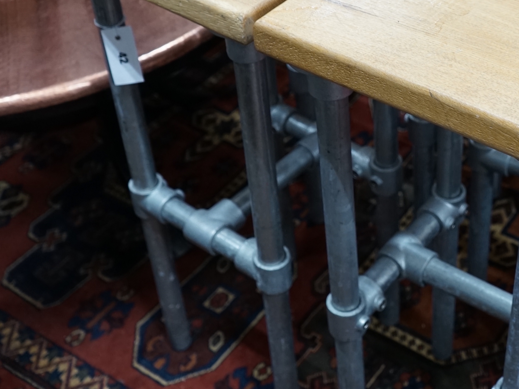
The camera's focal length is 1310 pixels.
So how long's the white paper tag near (122,55), in m?
0.07

Tell me the distance from the viewpoint to the white paper tag near (122,55). (in m)
1.50

Range to the bar stool near (500,89), in m?
1.17

